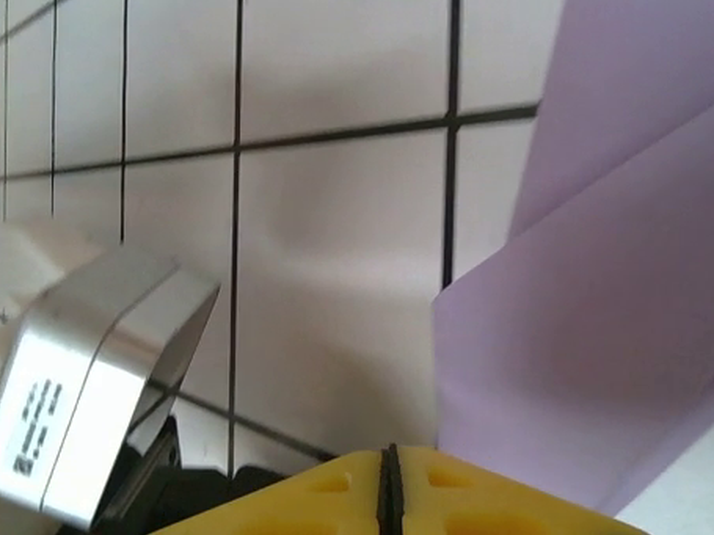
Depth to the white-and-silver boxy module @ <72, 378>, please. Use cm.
10.8 cm
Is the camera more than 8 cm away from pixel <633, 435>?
yes
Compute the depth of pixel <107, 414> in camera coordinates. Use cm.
11.0 cm
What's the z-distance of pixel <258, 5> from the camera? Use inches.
8.6 in
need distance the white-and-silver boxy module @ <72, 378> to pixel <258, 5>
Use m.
0.157 m
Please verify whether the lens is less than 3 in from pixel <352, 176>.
no
